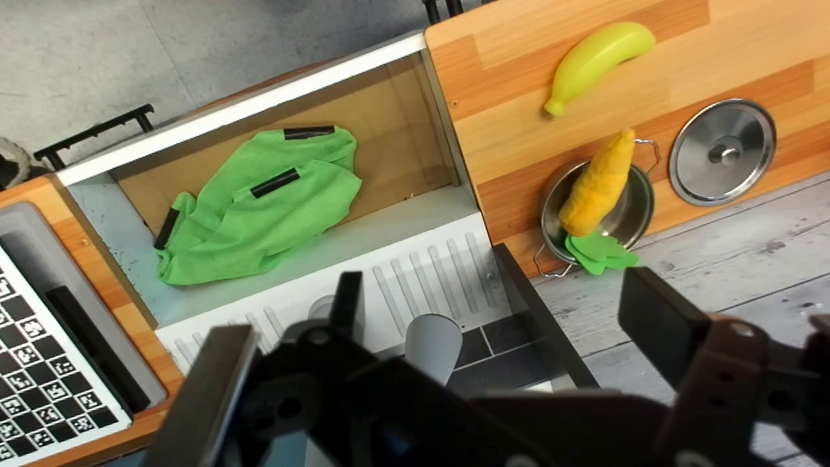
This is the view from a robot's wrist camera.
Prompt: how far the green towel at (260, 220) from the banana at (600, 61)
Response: 34.1 centimetres

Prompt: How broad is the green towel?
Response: 11.1 centimetres

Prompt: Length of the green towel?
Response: 25.0 centimetres

